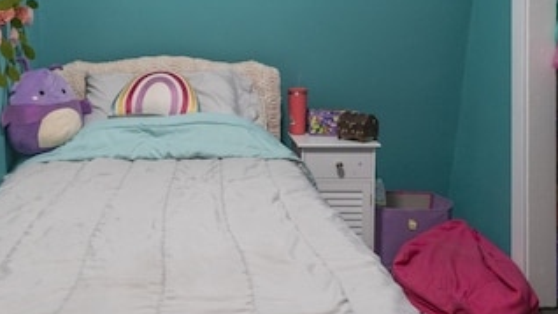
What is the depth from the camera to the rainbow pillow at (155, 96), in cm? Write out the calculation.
Opposite edges: (113, 102), (198, 102)
Real size parallel to the image plane ≈ 34.4 cm
Apparent size = 198 - 113 = 85 px
Focal length ≈ 840 px
Distance = focal length · real size / apparent size = 840 · 34.4 / 85 = 340.0 cm
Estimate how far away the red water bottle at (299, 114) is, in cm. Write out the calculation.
Opposite edges: (297, 87), (299, 135)
Real size parallel to the image plane ≈ 21.4 cm
Apparent size = √((299 - 297)² + (135 - 87)²) = 48 px
Distance = focal length · real size / apparent size = 840 · 21.4 / 48 = 374.5 cm
